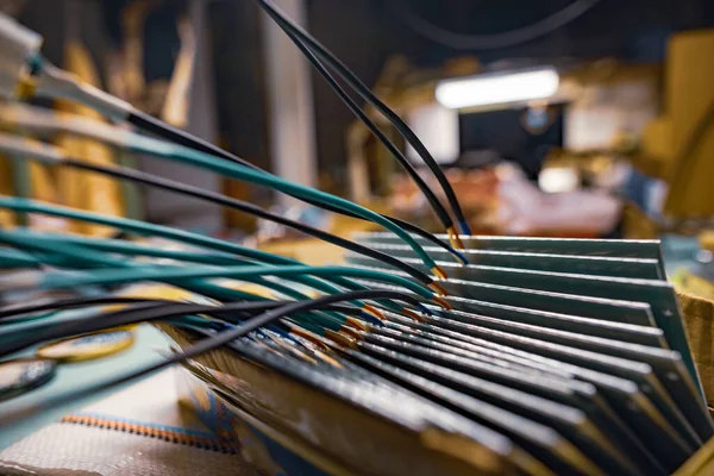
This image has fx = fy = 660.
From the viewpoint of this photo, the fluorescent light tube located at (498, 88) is 2972 mm away.
